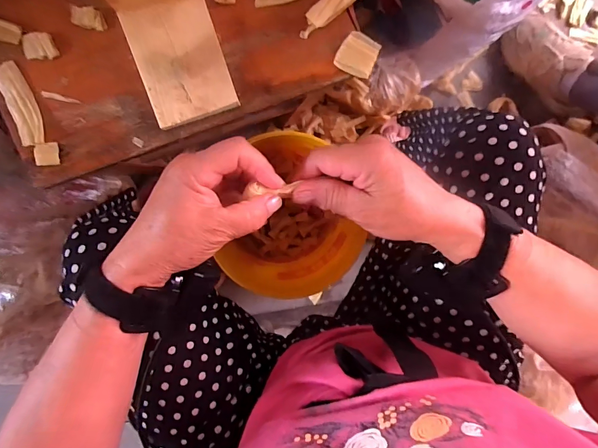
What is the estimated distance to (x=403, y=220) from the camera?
263 mm

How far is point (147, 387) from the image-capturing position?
1.127ft

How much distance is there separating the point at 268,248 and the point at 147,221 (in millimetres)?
480

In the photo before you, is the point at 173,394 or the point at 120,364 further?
the point at 173,394

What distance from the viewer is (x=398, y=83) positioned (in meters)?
0.729

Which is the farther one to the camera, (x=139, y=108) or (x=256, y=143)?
(x=256, y=143)

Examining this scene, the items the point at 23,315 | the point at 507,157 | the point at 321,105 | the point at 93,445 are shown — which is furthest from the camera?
the point at 321,105

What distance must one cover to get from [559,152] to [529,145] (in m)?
0.379

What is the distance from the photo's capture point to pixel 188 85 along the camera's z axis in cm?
33.9

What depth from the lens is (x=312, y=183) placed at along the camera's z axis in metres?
0.275

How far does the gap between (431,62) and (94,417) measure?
820 millimetres

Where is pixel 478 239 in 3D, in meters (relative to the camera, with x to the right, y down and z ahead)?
(0.128, 0.011, 0.269)

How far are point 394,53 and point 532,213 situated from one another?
0.482 m

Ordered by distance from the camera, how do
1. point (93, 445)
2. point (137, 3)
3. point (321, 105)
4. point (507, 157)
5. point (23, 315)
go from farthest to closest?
point (321, 105), point (23, 315), point (507, 157), point (137, 3), point (93, 445)

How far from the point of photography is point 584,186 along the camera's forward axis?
0.604m

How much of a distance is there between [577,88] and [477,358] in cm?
61.3

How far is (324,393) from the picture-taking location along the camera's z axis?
0.334m

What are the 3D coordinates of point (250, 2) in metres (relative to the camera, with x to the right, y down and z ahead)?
(-0.046, -0.210, 0.350)

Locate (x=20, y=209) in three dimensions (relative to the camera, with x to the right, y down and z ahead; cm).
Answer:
(-33.8, -1.8, 44.1)

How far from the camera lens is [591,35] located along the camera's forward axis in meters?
0.833

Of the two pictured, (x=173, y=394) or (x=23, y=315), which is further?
(x=23, y=315)

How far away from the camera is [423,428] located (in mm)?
234

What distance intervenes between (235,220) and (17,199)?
14.16 inches
